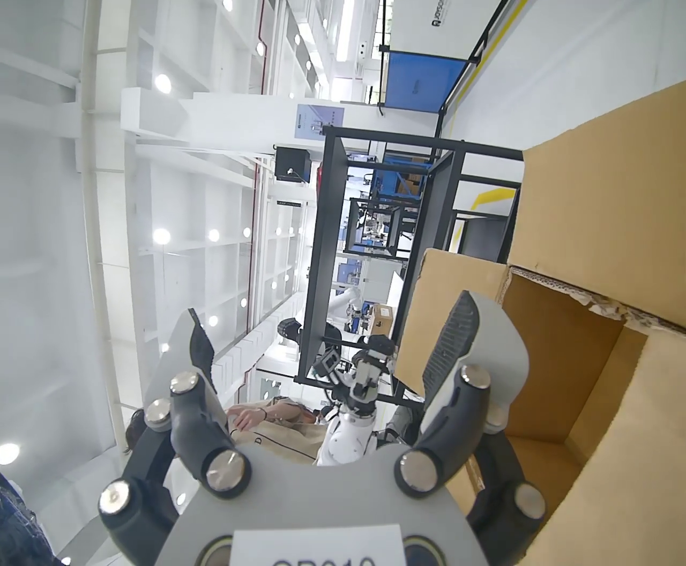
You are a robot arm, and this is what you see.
In the depth comparison of pixel (95,169) and pixel (507,385), the closer one is pixel (507,385).
The camera depth at pixel (555,471) is 266mm.
Pixel (550,277) has a depth from the camera of 208mm.
In the depth comparison of pixel (98,239) and pixel (543,164), the closer one is pixel (543,164).
The distance separating pixel (507,385) and pixel (550,277) is roughly 184mm.
A straight line from pixel (555,471) to pixel (98,239) would be 4283mm long.
A string stretched from pixel (543,164) to pixel (170,103) would measure 3918mm.
